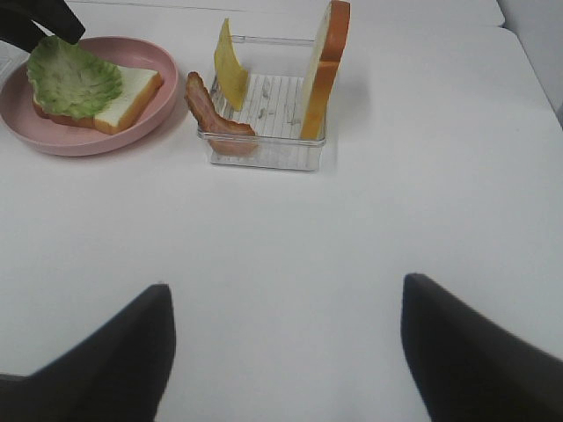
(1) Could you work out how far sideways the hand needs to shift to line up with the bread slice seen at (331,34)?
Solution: Roughly 5.3 centimeters right.
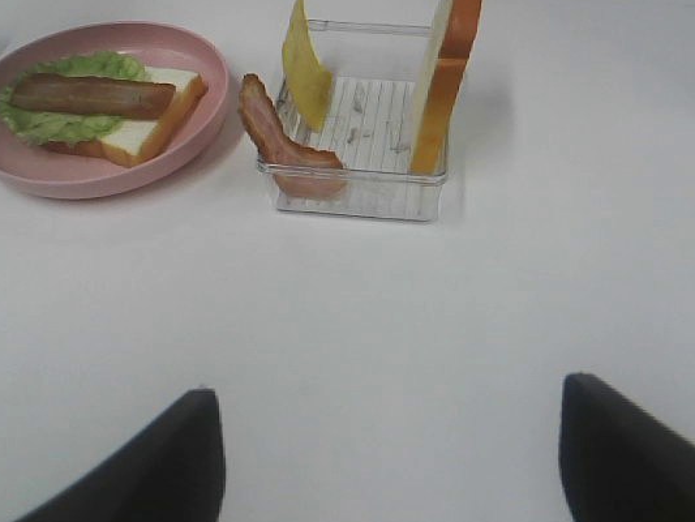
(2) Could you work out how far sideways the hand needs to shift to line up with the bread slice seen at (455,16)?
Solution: Roughly 5.3 centimeters right.
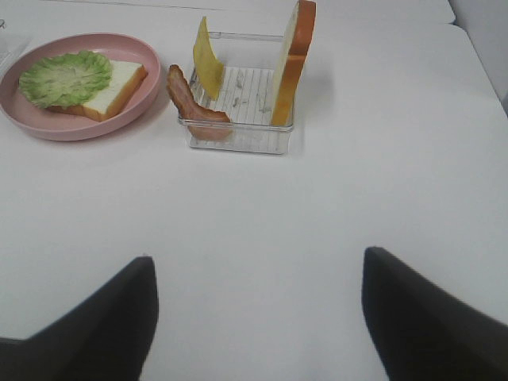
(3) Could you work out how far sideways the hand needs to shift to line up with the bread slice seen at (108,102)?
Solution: Roughly 17.2 centimeters left.
